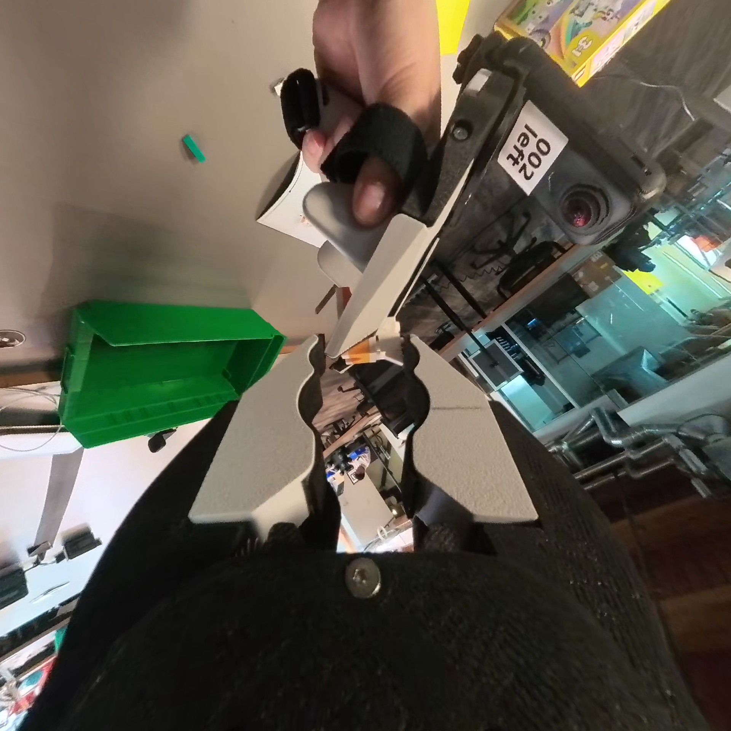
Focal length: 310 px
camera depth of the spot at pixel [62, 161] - 11.3 inches
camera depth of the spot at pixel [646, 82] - 23.1 inches
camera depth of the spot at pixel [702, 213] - 173.6 inches
